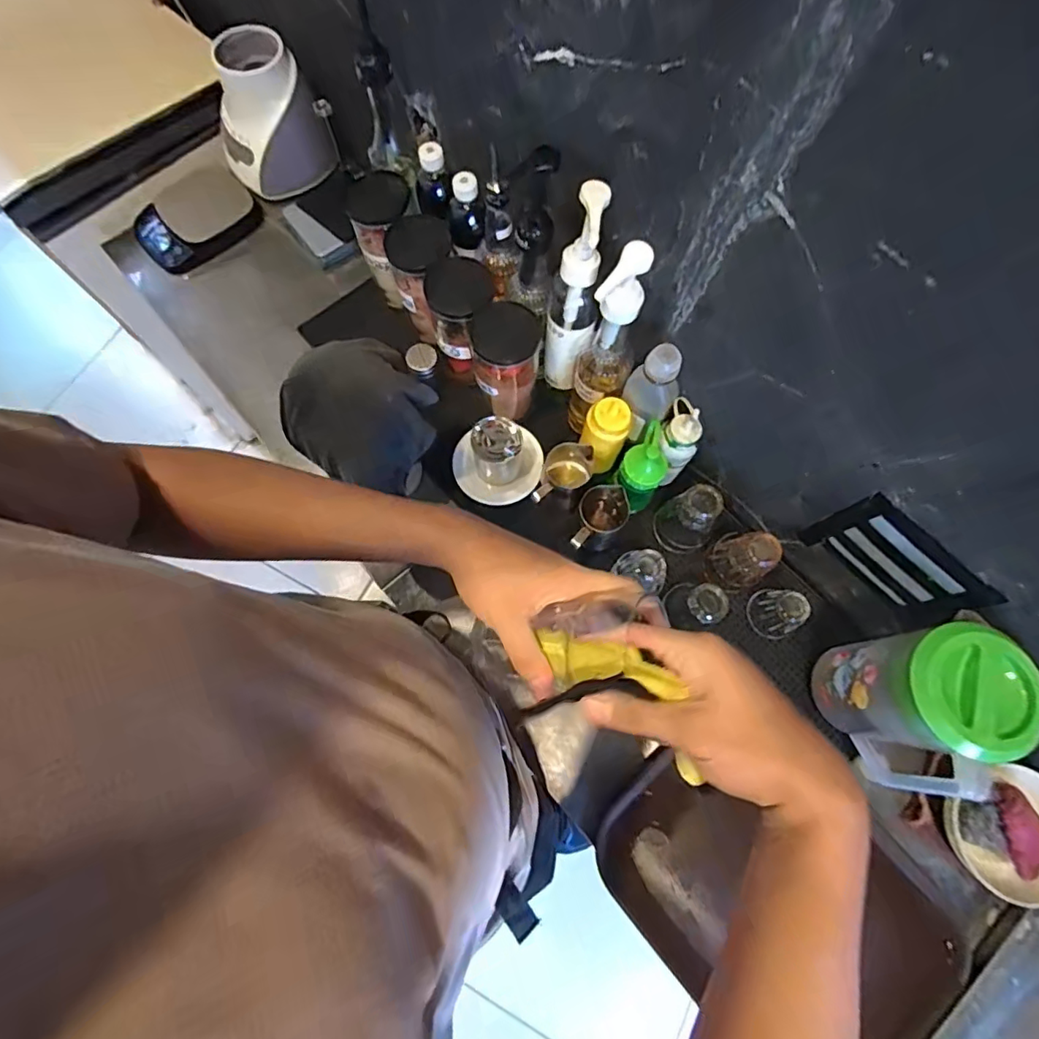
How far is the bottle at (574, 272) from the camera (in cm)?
68.6
